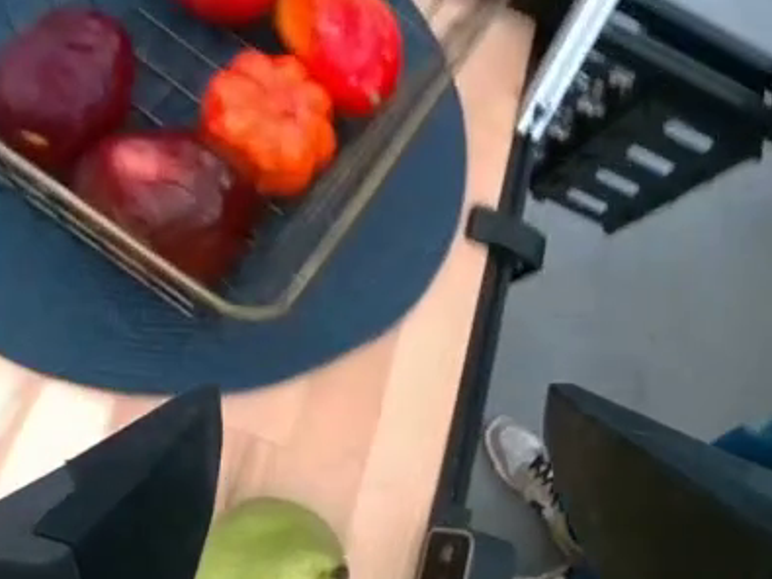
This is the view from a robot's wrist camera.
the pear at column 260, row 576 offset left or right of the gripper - Left: 4 centimeters
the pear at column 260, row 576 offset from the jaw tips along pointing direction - 10 centimeters
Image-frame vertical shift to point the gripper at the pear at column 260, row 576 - Down
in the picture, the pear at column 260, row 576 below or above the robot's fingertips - Below
